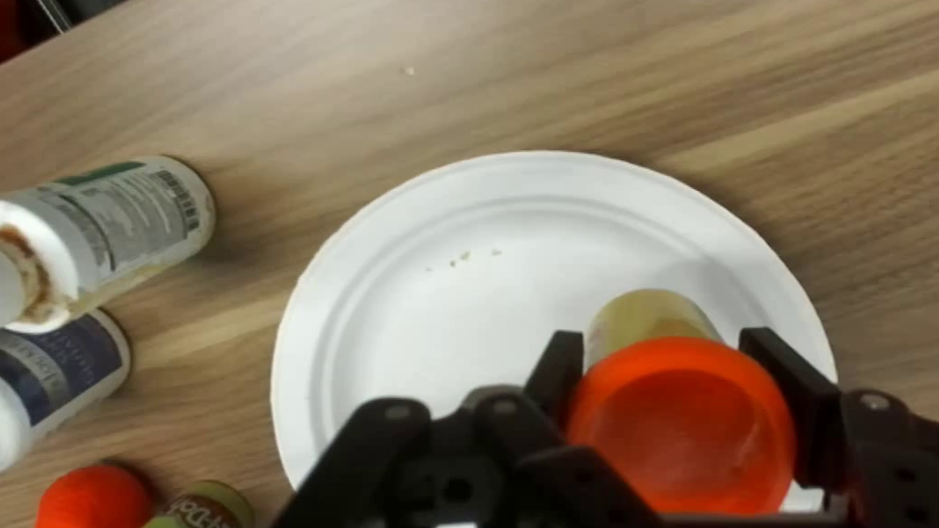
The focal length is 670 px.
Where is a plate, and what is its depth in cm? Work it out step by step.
Position in the image: (482, 260)
Edges: (276, 344), (768, 246)
Size in the image = sqrt((768 - 276)**2 + (344 - 246)**2) = 502 px
True size ~ 19.5 cm
Distance = focal length * true size / size in the image = 670 * 19.5 / 502 = 26.0 cm
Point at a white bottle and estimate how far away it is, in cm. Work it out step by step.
Position in the image: (61, 242)
Edges: (59, 179), (94, 307)
Size in the image = sqrt((94 - 59)**2 + (307 - 179)**2) = 133 px
True size ~ 4.2 cm
Distance = focal length * true size / size in the image = 670 * 4.2 / 133 = 21.2 cm
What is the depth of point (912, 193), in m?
0.23
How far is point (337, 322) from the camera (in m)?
0.27
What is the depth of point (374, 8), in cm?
23.4
